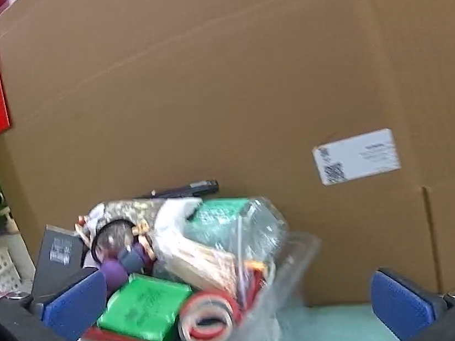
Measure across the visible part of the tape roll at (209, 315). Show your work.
True span ≈ 4.5 cm
Opposite edges: (178, 321), (238, 321)
Apparent span = 238 - 178 = 60 px
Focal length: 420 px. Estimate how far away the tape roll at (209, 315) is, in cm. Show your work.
Distance from the camera = focal length * true span / apparent span = 420 * 4.5 / 60 = 31.5 cm
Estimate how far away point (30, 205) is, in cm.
64.1
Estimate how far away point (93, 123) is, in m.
0.52
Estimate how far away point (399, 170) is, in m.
0.38
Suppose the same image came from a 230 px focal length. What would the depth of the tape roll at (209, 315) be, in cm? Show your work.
Distance from the camera = focal length * true span / apparent span = 230 * 4.5 / 60 = 17.2 cm
